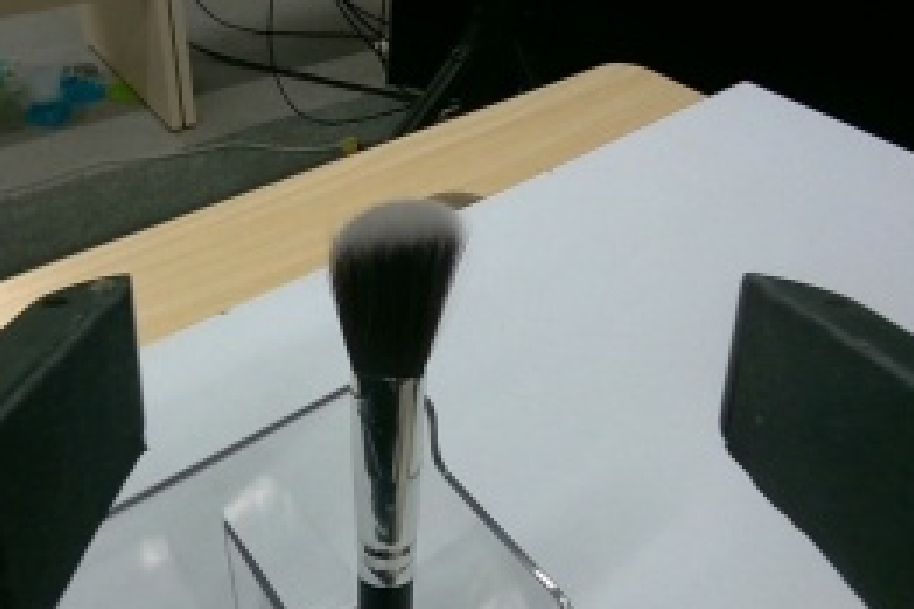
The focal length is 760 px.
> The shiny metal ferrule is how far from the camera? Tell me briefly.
5.9 in, roughly.
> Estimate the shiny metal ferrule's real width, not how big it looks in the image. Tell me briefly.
Around 0.5 in, I'd say.
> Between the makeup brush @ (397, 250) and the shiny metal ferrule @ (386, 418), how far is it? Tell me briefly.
I'd say 1.3 in.
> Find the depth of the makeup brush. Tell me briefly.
Around 5.5 in.
